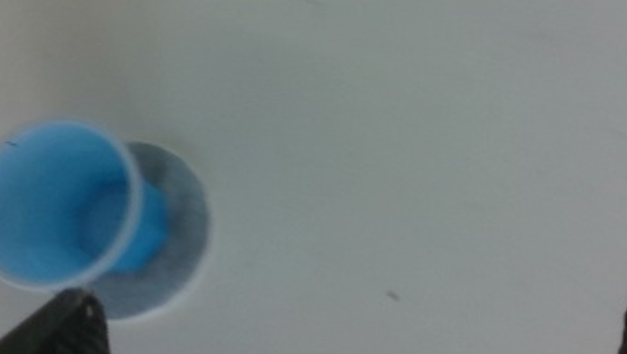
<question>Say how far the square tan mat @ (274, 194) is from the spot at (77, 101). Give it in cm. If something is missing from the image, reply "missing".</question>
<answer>missing</answer>
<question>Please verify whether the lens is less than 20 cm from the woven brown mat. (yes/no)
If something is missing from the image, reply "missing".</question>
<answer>missing</answer>
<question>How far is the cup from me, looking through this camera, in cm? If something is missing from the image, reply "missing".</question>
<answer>Around 39.5 cm.</answer>
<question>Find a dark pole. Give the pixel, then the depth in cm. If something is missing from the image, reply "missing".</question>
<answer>missing</answer>
